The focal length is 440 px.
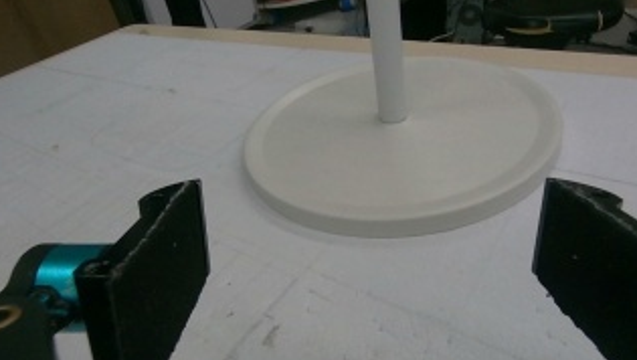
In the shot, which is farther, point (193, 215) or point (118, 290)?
point (193, 215)

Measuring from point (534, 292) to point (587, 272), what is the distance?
107 millimetres

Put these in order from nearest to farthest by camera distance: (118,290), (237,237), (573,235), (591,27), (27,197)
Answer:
(118,290), (573,235), (237,237), (27,197), (591,27)

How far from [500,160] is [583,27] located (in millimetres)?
953

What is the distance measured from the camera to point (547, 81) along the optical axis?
319 millimetres

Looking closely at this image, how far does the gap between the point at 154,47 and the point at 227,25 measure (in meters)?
2.177

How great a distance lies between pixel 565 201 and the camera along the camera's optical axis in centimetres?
9.0

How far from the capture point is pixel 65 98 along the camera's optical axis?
491mm

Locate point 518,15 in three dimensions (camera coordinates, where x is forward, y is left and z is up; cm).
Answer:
(102.9, -47.1, 38.8)

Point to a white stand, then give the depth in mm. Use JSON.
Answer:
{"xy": [403, 142], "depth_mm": 267}

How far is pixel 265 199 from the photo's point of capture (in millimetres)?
261

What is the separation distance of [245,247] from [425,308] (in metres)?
0.100

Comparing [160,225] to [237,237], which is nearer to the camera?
[160,225]

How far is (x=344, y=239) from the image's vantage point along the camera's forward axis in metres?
0.227

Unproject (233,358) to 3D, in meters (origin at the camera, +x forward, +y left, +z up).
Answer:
(0.181, 0.035, -0.074)

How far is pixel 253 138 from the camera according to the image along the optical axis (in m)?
0.306

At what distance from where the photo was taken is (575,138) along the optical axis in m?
0.257

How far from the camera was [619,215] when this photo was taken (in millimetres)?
77
